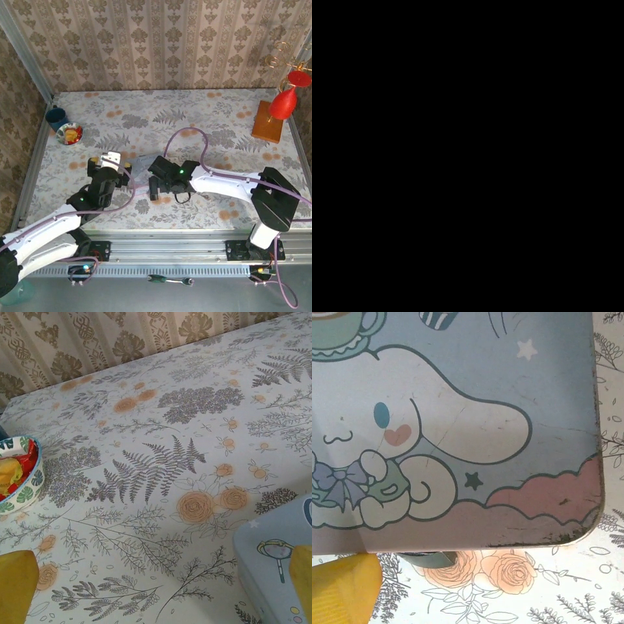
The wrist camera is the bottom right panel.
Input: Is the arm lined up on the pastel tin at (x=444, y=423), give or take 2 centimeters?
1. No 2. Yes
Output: 1
